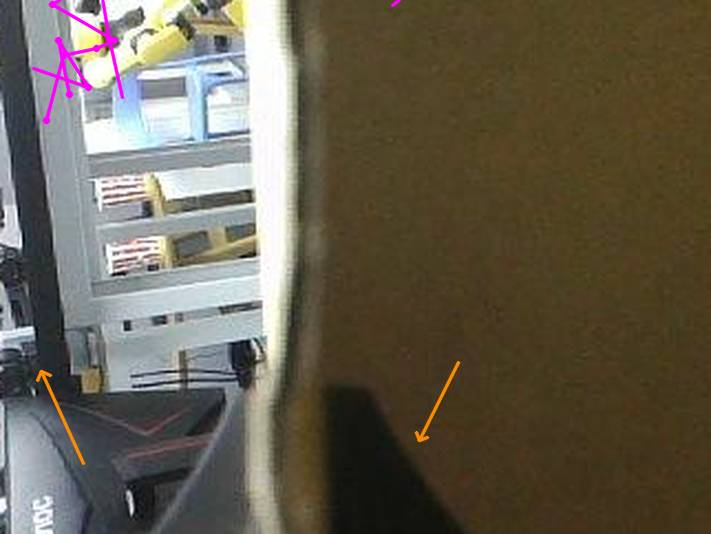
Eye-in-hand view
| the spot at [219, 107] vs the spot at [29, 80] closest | the spot at [29, 80] |
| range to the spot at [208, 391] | 1.88 m |
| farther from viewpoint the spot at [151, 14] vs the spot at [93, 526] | the spot at [151, 14] |
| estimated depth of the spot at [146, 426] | 1.73 m |
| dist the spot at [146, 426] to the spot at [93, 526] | 0.22 m |
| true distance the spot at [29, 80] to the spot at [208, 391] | 0.61 m |
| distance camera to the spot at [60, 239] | 1.76 m |
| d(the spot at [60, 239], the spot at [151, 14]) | 1.89 m |
